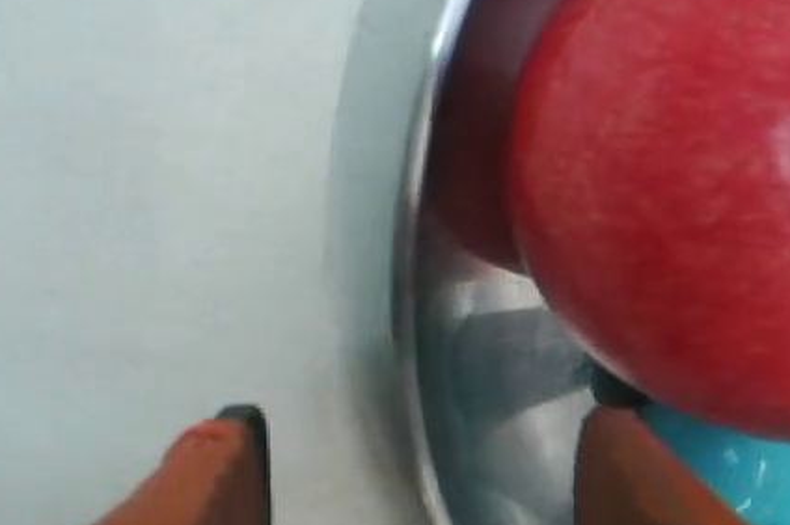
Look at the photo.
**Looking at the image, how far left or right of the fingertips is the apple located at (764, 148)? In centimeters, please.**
3.8 cm right

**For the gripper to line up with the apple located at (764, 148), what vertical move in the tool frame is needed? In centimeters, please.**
4.3 cm up

